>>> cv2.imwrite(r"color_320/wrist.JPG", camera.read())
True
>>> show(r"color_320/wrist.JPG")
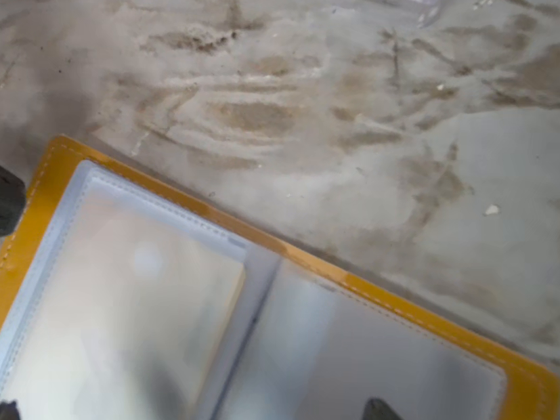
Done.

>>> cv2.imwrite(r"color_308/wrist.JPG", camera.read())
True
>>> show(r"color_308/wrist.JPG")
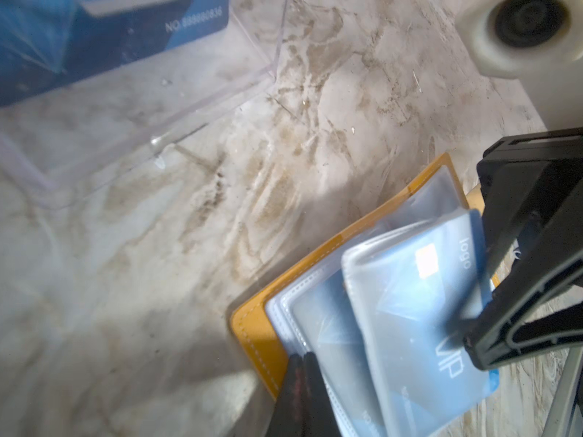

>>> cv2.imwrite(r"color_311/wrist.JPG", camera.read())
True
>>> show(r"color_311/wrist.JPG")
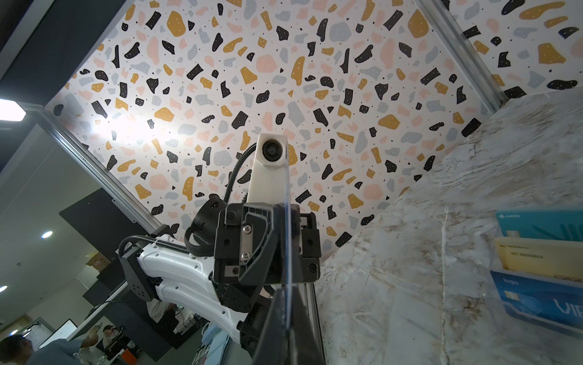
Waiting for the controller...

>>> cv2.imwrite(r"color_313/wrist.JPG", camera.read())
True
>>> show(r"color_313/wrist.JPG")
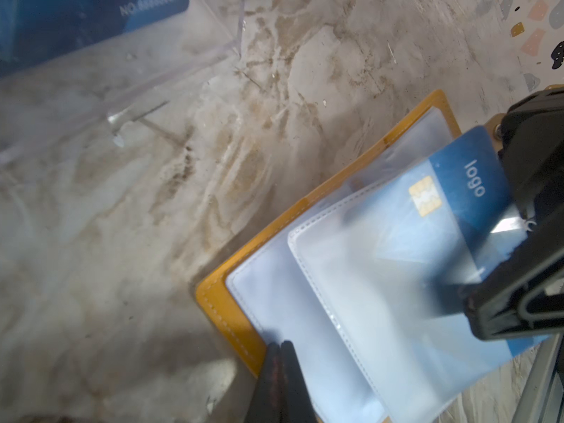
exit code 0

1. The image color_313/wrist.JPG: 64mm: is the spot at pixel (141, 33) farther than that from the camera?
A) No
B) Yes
B) Yes
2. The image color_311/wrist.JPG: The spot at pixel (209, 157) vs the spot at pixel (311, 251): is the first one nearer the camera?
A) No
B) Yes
A) No
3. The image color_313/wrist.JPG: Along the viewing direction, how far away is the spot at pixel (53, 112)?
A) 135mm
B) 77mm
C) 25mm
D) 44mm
B) 77mm
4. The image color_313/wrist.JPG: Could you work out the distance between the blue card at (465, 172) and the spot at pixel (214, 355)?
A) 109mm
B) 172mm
A) 109mm
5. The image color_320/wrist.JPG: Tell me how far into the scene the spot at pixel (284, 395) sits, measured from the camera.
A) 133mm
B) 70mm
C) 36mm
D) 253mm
A) 133mm
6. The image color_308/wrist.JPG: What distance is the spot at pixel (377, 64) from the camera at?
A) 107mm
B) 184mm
B) 184mm
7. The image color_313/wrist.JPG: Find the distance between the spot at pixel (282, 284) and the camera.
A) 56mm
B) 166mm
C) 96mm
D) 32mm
C) 96mm
